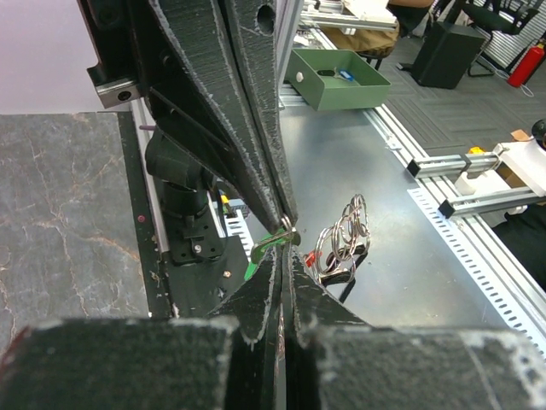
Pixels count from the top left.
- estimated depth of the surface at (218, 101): 12.7 centimeters
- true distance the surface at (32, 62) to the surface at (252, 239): 46.9 centimeters
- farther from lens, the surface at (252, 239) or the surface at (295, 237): the surface at (252, 239)
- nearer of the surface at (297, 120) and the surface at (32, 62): the surface at (32, 62)
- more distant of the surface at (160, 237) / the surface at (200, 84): the surface at (160, 237)
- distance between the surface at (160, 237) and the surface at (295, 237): 39.4 centimeters
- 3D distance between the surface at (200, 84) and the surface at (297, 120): 68.1 centimeters
